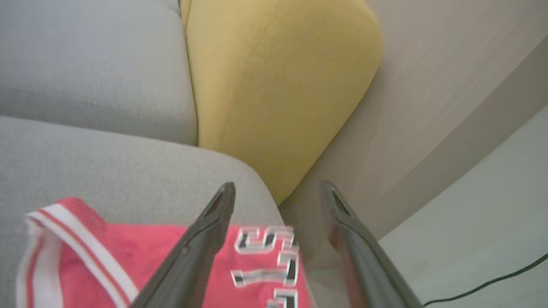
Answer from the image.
What's the camera's distance to the yellow back cushion at pixel <274, 85>?
Options: 0.38 m | 0.61 m | 1.00 m | 1.62 m
-> 0.38 m
What's the camera's distance to pixel <81, 103>?
Options: 0.75 m | 0.36 m
-> 0.36 m
What's the camera's distance to pixel <307, 152>?
Options: 0.98 m | 0.52 m
-> 0.52 m
What's the camera's distance to pixel <66, 15>?
Options: 0.54 m | 0.31 m
-> 0.54 m
What's the camera's distance to pixel <233, 268>?
Options: 0.53 m | 0.35 m | 0.81 m | 0.24 m
-> 0.24 m
What's the camera's distance to pixel <282, 161>?
Options: 0.50 m | 0.34 m
-> 0.50 m
